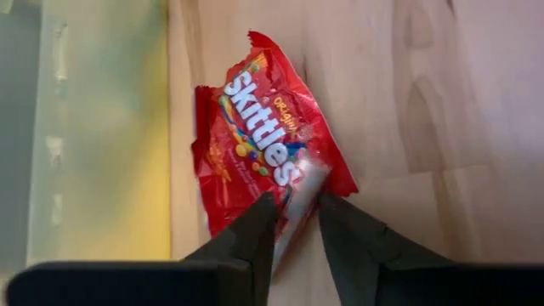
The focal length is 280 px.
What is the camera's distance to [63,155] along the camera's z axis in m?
0.119

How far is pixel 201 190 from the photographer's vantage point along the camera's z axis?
12.7 cm

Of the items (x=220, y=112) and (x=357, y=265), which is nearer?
(x=357, y=265)

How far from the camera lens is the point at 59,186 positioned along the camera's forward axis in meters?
0.116

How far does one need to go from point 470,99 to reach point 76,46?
164 mm

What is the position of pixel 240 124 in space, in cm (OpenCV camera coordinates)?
(-1.4, -1.3, 11.7)

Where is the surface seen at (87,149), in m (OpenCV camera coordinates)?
(-0.088, -0.003, 0.129)

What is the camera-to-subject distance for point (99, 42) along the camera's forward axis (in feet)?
0.460

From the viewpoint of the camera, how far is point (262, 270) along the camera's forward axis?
0.068m

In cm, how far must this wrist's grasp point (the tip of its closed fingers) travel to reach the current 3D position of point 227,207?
3.3

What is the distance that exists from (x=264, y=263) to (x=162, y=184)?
11.1 centimetres

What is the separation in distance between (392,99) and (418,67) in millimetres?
13

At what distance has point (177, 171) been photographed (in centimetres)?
15.6

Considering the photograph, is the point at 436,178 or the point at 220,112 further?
the point at 220,112

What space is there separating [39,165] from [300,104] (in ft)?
0.357

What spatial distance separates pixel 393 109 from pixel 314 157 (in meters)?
0.031

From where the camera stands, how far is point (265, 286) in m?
0.076

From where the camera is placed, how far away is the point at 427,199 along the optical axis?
0.085 m

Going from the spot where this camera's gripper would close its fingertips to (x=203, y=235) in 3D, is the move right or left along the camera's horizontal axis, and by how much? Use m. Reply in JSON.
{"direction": "left", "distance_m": 0.046}

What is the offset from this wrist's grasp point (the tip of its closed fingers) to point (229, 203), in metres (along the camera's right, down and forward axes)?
(-0.030, 0.002, 0.011)

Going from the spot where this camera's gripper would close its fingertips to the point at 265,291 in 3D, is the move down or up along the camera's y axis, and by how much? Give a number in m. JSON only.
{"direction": "down", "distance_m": 0.019}

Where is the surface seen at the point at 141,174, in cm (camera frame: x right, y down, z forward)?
(-7.4, 1.1, 15.2)

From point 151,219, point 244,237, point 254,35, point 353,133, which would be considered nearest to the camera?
point 244,237

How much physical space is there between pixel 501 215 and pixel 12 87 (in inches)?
14.10

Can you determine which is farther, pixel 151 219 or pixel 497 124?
pixel 151 219

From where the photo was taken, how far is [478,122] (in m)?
0.079

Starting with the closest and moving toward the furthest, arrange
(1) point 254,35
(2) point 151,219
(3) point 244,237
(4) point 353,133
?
(3) point 244,237, (4) point 353,133, (1) point 254,35, (2) point 151,219
